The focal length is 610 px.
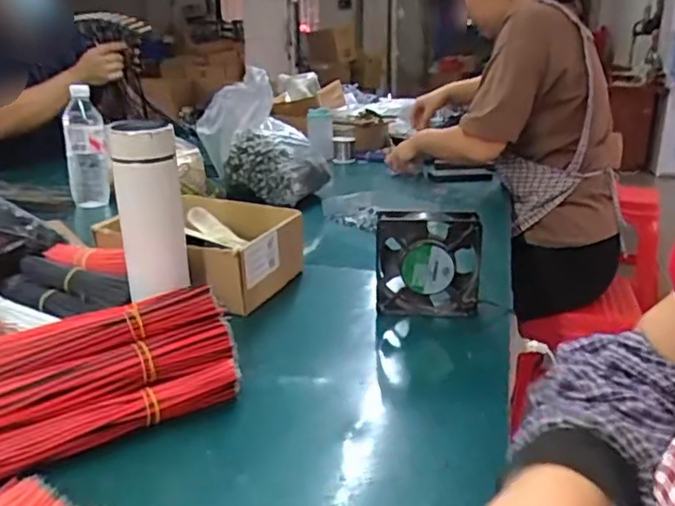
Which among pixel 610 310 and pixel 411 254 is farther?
pixel 610 310

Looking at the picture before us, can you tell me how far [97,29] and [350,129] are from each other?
1.061 m

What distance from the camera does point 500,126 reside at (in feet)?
4.040

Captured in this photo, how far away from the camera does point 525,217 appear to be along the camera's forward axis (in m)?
1.282

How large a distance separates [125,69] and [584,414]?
200.6cm

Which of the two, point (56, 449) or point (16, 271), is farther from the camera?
point (16, 271)

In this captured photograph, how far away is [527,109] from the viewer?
3.996 ft

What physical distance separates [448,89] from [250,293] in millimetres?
1203

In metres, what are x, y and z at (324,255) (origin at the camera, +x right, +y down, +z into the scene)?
(-0.020, 0.003, 0.917)

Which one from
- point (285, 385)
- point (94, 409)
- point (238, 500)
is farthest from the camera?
point (285, 385)

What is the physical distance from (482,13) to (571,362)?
1.015 metres

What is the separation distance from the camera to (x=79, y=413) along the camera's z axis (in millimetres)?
498

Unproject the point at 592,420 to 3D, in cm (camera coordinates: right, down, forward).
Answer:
(14.0, 9.2, 32.6)

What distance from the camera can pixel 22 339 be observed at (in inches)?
20.23

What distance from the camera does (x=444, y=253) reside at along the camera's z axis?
686mm

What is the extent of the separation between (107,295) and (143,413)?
0.806 ft

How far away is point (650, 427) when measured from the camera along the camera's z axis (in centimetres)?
32.8

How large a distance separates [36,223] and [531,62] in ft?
3.053

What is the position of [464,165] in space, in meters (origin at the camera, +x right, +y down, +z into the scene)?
(0.318, -0.220, 1.510)

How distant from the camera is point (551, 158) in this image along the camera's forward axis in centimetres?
127.0

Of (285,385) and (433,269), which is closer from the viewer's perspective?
(285,385)

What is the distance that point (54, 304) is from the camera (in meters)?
0.739

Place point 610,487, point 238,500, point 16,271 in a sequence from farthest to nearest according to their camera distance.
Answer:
point 16,271 > point 238,500 > point 610,487
